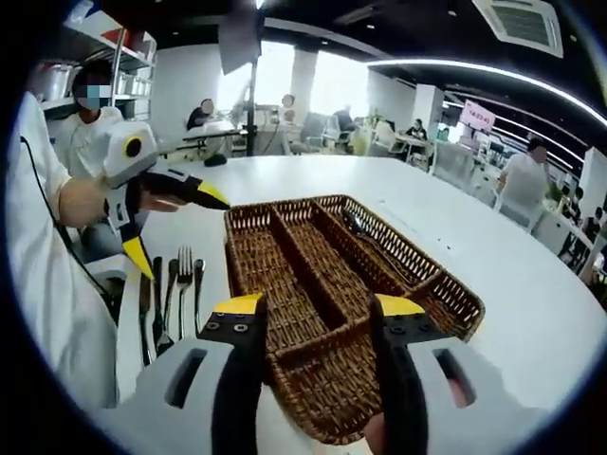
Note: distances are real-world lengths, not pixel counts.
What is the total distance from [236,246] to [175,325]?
0.139 meters

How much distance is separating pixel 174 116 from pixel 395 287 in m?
3.393

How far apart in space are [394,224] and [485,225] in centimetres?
31.0

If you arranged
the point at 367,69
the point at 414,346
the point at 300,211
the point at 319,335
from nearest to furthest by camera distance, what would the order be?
the point at 414,346, the point at 319,335, the point at 300,211, the point at 367,69

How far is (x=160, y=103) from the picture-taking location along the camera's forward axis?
2.052 m

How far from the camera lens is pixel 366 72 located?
286.4cm

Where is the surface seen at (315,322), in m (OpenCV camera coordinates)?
(0.001, 0.120, 0.198)

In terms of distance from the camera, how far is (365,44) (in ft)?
7.878

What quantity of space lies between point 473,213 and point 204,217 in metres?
0.622

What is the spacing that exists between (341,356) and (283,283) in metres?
0.112

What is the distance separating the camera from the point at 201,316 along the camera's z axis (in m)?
0.181

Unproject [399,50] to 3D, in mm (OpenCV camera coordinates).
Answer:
(1477, -2831, 2386)

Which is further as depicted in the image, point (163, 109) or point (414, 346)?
point (163, 109)

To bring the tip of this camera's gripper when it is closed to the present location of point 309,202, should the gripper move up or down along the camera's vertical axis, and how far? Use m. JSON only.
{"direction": "up", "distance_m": 0.073}

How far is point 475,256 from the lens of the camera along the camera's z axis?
30.2 centimetres

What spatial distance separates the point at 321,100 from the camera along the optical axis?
9.336 ft

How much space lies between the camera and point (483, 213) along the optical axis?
42.8 centimetres

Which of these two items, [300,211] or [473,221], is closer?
[300,211]

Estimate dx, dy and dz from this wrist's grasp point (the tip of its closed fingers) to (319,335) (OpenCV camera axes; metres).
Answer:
(-0.007, 0.074, 0.058)

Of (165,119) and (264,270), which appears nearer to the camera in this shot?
(264,270)

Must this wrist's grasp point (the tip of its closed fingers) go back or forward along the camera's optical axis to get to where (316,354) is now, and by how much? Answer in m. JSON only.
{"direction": "forward", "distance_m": 0.034}

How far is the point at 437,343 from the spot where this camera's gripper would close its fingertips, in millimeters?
82

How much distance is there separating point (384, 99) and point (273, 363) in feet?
13.204

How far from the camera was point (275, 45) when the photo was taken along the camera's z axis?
2254 millimetres

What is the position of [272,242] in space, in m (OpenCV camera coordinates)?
(-0.060, 0.041, 0.280)

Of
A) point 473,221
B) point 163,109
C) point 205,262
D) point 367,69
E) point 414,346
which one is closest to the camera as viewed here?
point 414,346

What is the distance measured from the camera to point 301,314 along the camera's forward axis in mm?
204
